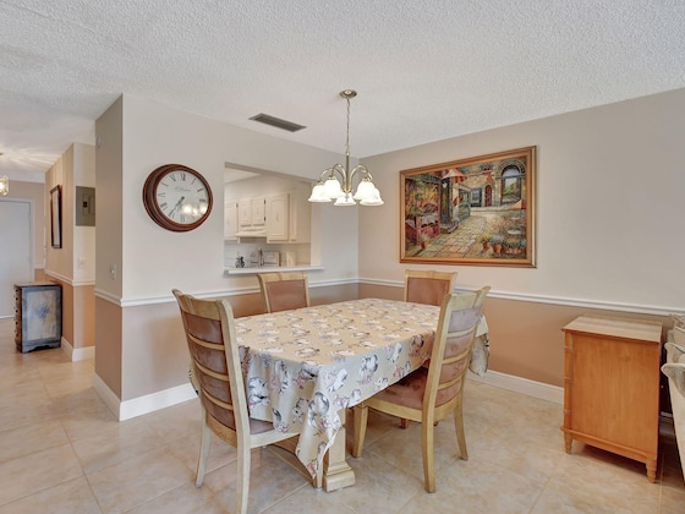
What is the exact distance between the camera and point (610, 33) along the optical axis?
188 cm

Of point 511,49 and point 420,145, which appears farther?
point 420,145

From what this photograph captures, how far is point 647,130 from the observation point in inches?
103

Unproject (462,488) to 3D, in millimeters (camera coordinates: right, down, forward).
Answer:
(619, 1205, 1885)

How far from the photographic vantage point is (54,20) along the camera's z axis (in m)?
1.65

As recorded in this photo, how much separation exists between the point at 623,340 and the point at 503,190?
157cm

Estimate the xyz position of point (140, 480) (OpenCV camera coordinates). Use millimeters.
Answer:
(-1086, 1192, 1834)

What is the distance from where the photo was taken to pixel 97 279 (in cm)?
291

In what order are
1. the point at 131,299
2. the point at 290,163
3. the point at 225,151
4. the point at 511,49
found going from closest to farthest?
1. the point at 511,49
2. the point at 131,299
3. the point at 225,151
4. the point at 290,163

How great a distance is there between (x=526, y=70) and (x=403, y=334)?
1791 mm

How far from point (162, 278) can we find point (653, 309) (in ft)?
11.7

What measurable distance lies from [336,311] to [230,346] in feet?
4.01

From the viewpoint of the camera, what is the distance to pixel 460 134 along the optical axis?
345 cm

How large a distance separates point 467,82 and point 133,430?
10.7 ft

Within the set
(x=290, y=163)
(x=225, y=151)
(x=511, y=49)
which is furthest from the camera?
(x=290, y=163)

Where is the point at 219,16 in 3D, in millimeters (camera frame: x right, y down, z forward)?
(-591, -1146, 1658)

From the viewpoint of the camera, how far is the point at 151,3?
1549 millimetres

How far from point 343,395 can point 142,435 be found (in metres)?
1.63

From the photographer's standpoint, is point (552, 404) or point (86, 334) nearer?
point (552, 404)

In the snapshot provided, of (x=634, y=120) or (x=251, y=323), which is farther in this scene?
(x=634, y=120)

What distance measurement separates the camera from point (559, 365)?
2.98 metres

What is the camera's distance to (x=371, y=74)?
225 cm

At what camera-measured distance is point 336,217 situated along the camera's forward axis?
164 inches
